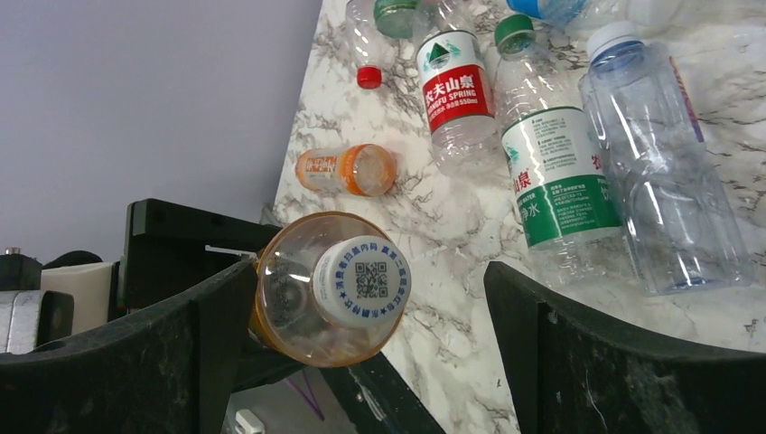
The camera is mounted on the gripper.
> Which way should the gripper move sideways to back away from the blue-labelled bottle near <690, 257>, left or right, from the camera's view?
left
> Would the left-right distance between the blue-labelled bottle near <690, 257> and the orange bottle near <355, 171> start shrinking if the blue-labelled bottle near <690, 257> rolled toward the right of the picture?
no
